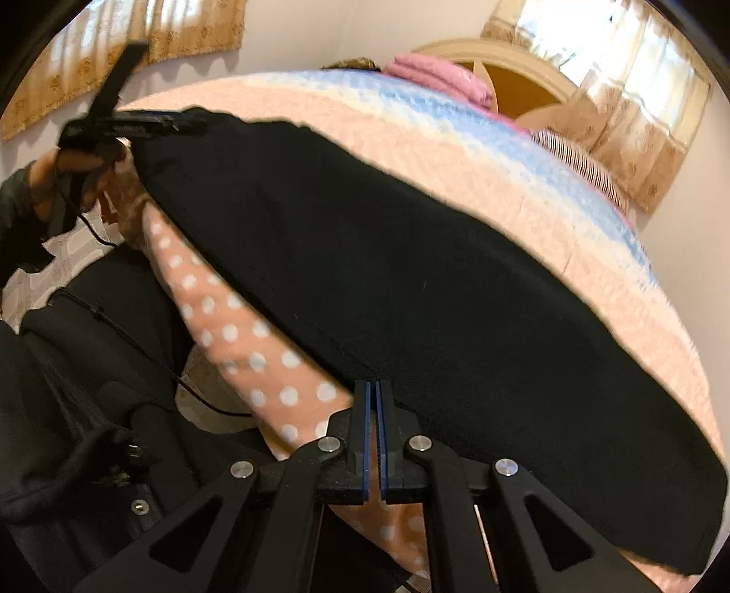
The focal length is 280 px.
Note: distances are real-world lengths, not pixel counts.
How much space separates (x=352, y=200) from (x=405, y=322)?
0.329 ft

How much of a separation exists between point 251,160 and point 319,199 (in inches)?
3.58

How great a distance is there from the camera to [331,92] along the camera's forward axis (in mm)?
519

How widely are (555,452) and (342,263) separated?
165mm

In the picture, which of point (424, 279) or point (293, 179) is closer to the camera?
point (424, 279)

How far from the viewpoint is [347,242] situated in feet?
0.56

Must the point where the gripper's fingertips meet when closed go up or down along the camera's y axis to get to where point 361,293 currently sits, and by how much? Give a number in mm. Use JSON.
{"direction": "up", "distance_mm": 48}

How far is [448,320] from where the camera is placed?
14.7 cm

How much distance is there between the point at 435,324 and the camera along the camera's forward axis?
0.15 meters

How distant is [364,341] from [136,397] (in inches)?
6.89

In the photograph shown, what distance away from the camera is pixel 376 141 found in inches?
12.96

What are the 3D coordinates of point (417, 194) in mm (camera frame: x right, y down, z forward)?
(38, -91, 197)

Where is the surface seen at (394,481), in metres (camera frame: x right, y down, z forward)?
(0.007, 0.043, 0.063)

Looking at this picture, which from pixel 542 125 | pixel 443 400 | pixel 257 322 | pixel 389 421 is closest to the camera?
pixel 389 421

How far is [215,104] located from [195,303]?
512mm

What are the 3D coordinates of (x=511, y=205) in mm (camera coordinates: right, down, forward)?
(186, -141, 307)

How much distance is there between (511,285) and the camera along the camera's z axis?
0.525ft

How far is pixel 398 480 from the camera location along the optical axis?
63 millimetres

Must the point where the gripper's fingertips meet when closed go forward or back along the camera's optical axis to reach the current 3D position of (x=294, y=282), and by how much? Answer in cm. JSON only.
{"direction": "forward", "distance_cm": 2.9}

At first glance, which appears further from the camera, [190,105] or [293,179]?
[190,105]

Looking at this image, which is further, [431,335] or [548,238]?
[548,238]

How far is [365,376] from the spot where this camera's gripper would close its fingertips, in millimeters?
9

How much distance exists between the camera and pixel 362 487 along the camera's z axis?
0.06 m

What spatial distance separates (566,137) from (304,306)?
6.215ft

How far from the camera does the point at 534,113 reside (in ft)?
3.85

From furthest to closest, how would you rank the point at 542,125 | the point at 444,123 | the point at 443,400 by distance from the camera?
the point at 542,125 → the point at 444,123 → the point at 443,400

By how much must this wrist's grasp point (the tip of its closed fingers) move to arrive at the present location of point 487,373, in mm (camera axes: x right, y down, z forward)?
(61, -6, 4)
